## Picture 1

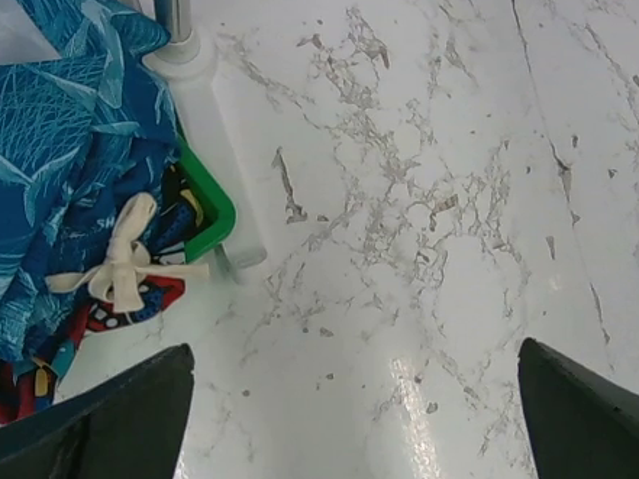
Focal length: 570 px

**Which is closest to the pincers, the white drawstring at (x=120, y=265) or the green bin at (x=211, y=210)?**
The white drawstring is the closer one.

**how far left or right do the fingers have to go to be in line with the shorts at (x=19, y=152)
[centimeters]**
About 16.7 cm left, I think.

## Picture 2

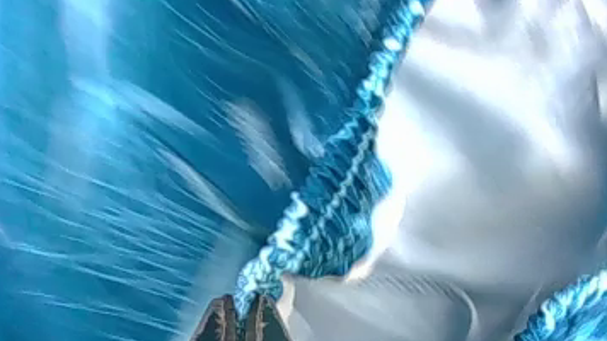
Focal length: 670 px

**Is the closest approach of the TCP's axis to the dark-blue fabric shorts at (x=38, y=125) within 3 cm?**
Nope

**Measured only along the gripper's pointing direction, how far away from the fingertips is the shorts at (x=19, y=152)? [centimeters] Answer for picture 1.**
Something like 14.7 cm.

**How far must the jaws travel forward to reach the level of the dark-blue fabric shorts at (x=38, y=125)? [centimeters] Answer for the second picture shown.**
Approx. 6.2 cm.

